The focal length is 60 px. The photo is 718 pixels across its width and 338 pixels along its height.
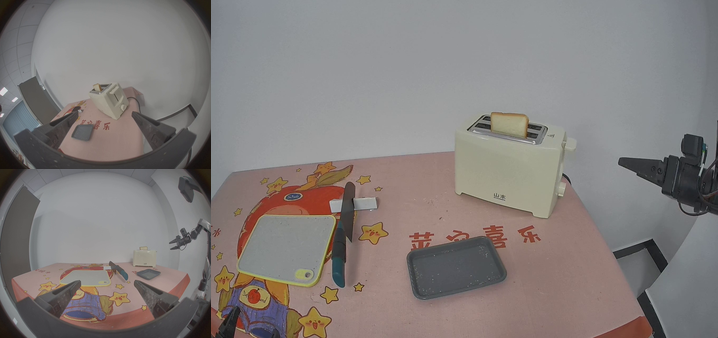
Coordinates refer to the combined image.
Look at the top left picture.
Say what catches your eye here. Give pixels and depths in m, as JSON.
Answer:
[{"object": "toaster", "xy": [107, 102], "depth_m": 0.235}]

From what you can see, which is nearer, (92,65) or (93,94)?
(93,94)

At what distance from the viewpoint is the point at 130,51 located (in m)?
0.356

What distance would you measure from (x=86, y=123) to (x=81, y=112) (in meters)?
0.176

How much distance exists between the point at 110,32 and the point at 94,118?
621mm

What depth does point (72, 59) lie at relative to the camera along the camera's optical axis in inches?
21.22

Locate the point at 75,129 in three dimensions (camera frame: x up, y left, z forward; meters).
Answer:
(-0.315, 0.208, 0.297)

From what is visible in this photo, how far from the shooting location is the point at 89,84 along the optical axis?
0.613 meters

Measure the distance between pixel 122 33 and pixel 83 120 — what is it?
697 millimetres

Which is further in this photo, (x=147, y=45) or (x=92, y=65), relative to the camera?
(x=92, y=65)

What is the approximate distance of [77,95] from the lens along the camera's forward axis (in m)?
0.762

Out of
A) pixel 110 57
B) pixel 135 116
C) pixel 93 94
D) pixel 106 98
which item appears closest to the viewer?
pixel 135 116

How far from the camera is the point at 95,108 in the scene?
0.448 m

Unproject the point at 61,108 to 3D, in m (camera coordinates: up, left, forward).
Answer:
(-0.660, 1.206, 1.244)

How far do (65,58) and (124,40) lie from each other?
651mm

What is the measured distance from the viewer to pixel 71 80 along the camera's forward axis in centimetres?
67.5

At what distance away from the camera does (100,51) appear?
42.7cm

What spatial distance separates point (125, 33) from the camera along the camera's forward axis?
0.303m
